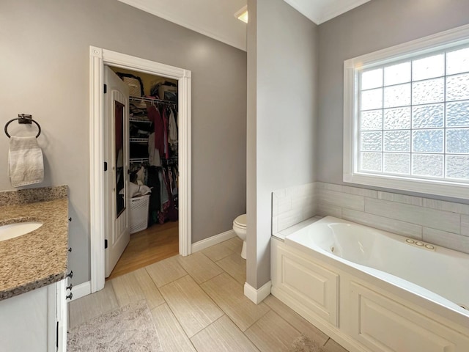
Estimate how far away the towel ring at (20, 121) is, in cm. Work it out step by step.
Edge pixels: (3, 128), (41, 128)
Real size ≈ 26.7 cm
Size in pixels = 41 - 3 = 38 px
Focal length ≈ 210 px
Distance from the camera = focal length · real size / size in pixels = 210 · 26.7 / 38 = 147.6 cm
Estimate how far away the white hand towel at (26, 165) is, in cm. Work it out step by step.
Edge pixels: (26, 136), (26, 185)
Real size ≈ 34.1 cm
Size in pixels = 185 - 136 = 49 px
Distance from the camera = focal length · real size / size in pixels = 210 · 34.1 / 49 = 146.1 cm
